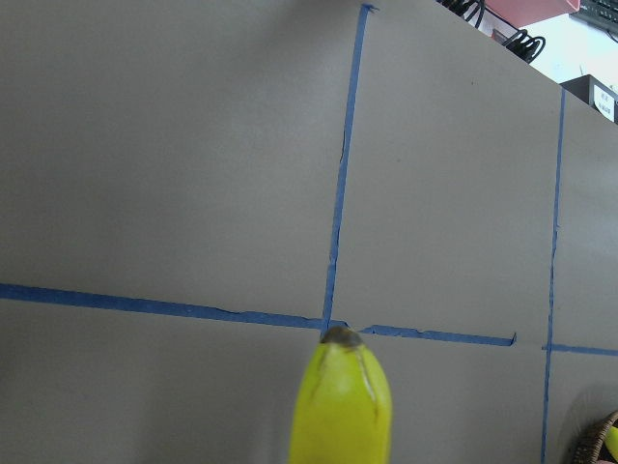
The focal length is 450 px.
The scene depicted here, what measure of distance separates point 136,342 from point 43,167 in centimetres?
14.1

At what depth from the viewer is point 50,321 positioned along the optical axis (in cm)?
30.8

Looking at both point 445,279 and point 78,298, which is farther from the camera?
point 445,279

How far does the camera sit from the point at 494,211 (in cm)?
58.8

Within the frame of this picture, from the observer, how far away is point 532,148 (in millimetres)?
644

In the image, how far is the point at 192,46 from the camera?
37.5 cm

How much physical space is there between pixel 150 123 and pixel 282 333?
0.689ft

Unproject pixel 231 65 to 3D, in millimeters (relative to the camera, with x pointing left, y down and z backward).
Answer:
(68, -148, -393)

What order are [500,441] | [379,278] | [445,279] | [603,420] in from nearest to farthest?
[379,278] → [445,279] → [500,441] → [603,420]

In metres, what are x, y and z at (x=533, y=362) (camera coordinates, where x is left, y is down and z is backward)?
(-0.309, 0.177, -0.618)

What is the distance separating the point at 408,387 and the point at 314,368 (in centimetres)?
20.7

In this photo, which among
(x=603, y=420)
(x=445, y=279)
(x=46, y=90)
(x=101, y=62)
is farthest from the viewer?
(x=603, y=420)

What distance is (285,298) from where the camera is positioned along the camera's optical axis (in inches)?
16.15

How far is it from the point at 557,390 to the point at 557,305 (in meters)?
0.120

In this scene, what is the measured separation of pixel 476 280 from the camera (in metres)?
0.560

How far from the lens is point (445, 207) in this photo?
535 mm

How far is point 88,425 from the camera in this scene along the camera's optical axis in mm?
317

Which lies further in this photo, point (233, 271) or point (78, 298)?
point (233, 271)

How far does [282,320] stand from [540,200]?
449 millimetres

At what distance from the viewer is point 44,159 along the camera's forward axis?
1.022 feet

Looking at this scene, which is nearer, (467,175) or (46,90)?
(46,90)

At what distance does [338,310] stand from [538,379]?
362 mm

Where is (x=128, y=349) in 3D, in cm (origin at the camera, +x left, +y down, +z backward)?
(13.5, 8.6, -33.5)
